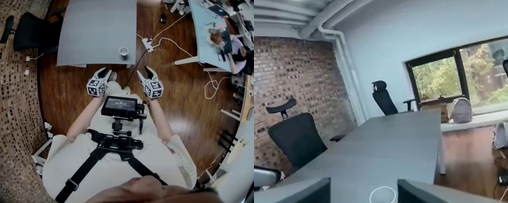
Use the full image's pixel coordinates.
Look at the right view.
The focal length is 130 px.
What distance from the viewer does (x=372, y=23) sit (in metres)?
2.323

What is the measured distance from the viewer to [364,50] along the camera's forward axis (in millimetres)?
2513

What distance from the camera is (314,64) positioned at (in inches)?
87.87

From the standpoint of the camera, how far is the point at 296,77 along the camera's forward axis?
1.866 m

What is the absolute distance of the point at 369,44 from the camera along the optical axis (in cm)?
244.7

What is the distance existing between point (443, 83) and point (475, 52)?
2.492ft

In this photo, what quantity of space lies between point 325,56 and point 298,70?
74.0cm

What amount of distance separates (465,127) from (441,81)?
0.888m

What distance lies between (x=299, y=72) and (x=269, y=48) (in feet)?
1.979

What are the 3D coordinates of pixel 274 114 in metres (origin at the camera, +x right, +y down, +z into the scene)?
(-1.415, 0.163, 1.447)

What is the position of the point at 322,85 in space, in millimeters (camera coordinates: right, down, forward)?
(-1069, -316, 2303)

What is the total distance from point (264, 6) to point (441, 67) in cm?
283.7

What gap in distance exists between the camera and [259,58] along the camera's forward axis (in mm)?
1376

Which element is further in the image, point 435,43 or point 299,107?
point 435,43

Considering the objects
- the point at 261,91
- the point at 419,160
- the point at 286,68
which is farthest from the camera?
the point at 286,68

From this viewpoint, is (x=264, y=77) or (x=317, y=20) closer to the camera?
(x=264, y=77)

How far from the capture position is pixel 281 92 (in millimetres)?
1600

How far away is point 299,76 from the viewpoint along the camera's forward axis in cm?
191.5

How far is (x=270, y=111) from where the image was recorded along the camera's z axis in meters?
1.030

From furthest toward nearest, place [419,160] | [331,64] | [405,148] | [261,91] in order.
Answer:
[331,64] → [261,91] → [405,148] → [419,160]

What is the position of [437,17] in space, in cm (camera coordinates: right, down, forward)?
(93.0, -136.1, 193.0)

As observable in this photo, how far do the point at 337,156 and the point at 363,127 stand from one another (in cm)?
51.4

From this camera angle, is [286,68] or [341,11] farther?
[341,11]
